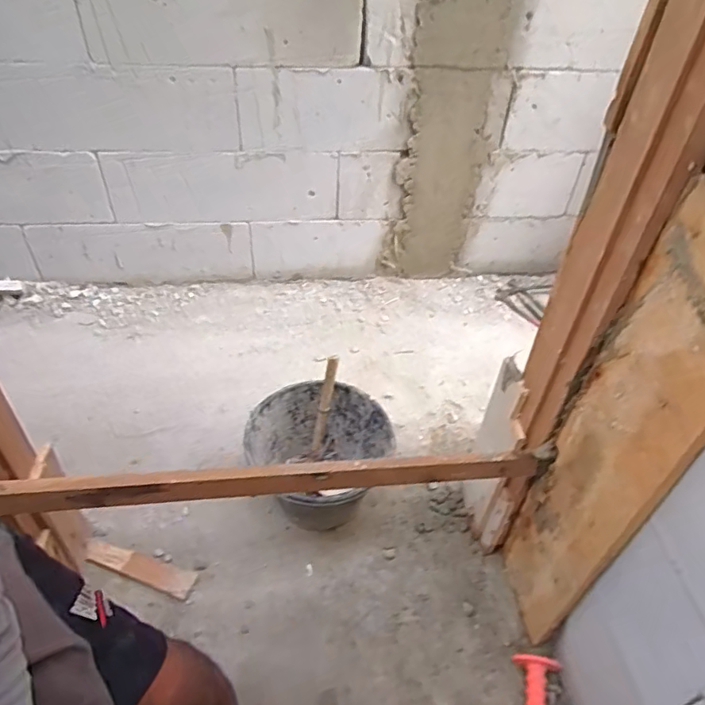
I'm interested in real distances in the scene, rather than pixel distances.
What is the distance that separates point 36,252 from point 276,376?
29.46 inches

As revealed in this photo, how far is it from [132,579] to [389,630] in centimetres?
48.1

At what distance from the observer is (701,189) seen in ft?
1.795

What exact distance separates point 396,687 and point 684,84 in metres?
0.945

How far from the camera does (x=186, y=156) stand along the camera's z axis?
138.9 cm

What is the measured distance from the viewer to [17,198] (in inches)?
55.07

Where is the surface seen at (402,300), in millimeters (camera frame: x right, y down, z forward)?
(150, -155, 1643)

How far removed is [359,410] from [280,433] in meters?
0.176

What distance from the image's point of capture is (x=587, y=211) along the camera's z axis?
0.691 meters

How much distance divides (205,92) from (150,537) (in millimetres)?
1001

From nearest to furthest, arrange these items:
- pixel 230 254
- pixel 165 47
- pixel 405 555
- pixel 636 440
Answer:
pixel 636 440 < pixel 405 555 < pixel 165 47 < pixel 230 254

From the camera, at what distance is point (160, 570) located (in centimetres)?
103.8

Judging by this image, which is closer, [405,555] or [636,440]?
[636,440]

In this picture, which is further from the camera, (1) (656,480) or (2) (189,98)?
(2) (189,98)

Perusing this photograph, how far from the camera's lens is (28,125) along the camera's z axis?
50.82 inches

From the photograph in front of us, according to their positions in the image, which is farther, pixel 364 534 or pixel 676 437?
pixel 364 534

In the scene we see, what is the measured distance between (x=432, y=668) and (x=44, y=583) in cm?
70.9

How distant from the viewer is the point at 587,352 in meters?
0.729

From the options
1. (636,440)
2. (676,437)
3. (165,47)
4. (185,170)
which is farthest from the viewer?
(185,170)

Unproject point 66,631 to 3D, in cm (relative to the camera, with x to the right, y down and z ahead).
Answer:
(-23.2, 22.6, 44.7)

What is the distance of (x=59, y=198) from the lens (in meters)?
1.417

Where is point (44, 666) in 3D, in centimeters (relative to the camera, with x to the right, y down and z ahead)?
(-24.2, 24.7, 43.3)

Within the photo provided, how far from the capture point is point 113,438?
124.4 cm
